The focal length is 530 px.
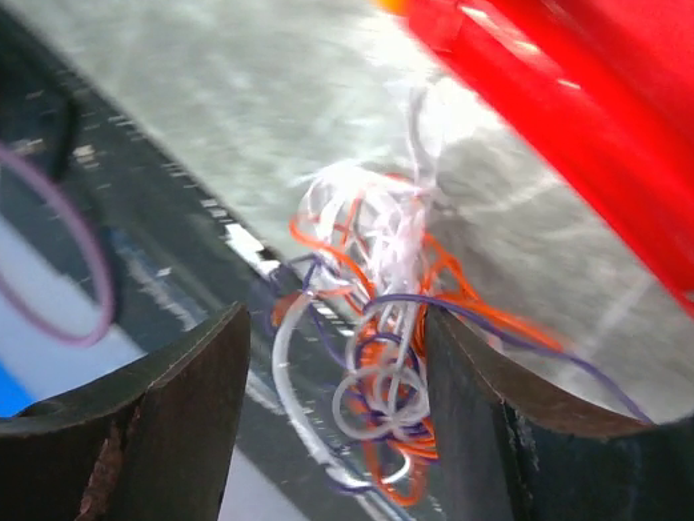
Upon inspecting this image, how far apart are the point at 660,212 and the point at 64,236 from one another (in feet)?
0.99

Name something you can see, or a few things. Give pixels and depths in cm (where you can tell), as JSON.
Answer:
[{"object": "cables", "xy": [372, 373]}, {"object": "red bin", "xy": [585, 105], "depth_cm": 11.2}]

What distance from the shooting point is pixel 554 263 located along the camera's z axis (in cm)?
17.3

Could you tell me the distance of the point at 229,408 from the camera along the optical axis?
0.410 ft

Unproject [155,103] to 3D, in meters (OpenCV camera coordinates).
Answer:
(-0.087, -0.072, 0.237)

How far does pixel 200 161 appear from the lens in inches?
9.30

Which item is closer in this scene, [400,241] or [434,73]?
[434,73]

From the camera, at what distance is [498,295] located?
7.37 inches

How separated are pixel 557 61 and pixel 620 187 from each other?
0.03 m

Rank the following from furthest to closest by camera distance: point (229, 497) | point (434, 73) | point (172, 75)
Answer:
point (229, 497)
point (172, 75)
point (434, 73)

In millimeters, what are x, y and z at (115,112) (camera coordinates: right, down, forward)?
(-112, -72, 252)

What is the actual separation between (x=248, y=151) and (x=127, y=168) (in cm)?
7.9

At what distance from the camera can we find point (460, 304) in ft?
0.62

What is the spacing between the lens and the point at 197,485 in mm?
101

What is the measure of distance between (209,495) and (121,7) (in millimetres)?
211

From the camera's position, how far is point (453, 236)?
0.19 m

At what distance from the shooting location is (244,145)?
0.22m

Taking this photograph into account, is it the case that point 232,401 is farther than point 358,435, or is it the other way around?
point 358,435
